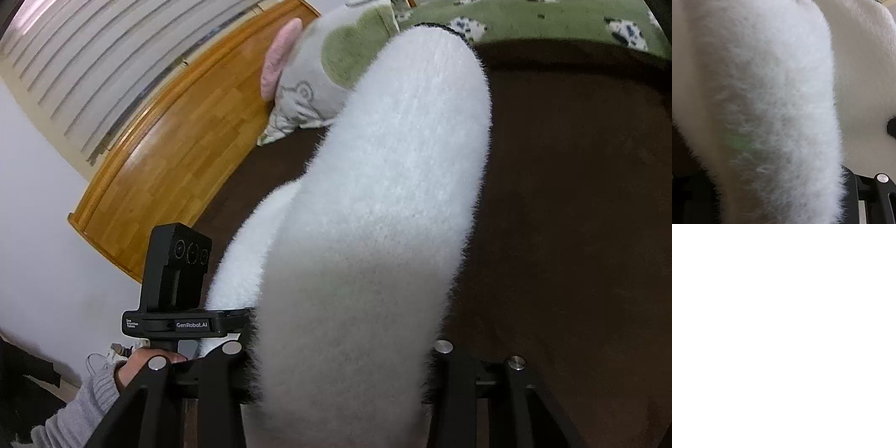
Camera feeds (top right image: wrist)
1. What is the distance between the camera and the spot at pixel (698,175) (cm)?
~7.2 centimetres
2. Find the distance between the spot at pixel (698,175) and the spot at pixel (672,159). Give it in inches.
~3.3 inches
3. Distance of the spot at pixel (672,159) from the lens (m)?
~0.125 metres
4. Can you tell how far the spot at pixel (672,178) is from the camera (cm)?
~6.4 centimetres
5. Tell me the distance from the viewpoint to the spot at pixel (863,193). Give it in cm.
~7.7 centimetres
